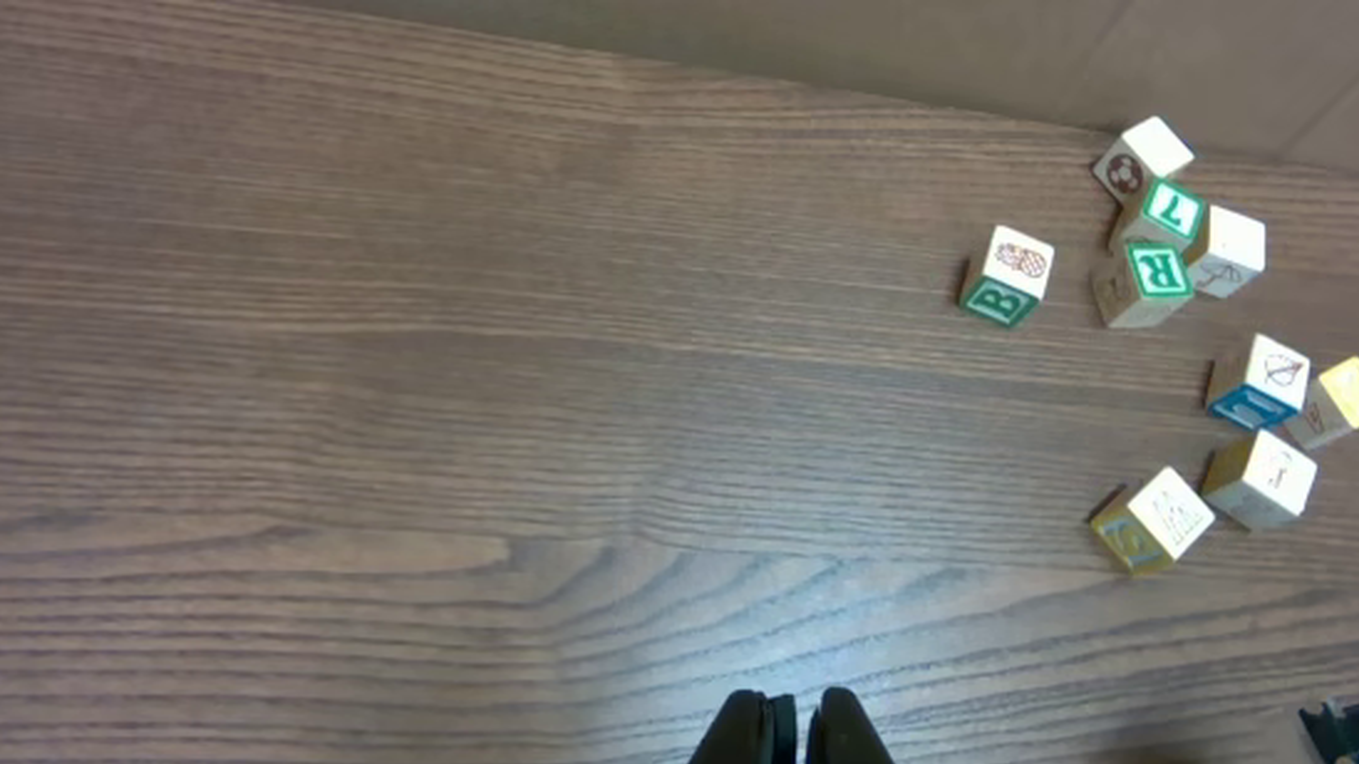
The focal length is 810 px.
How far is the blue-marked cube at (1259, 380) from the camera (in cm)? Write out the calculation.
True size ≈ 4.0 cm
Endpoints: (1242, 424), (1275, 344)
Apparent size = √((1275 − 1242)² + (424 − 344)²) = 87 px
Distance = focal length × true size / apparent size = 810 × 4.0 / 87 = 37.2 cm
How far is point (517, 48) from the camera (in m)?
0.395
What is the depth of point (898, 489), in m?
0.349
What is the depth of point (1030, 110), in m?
0.444
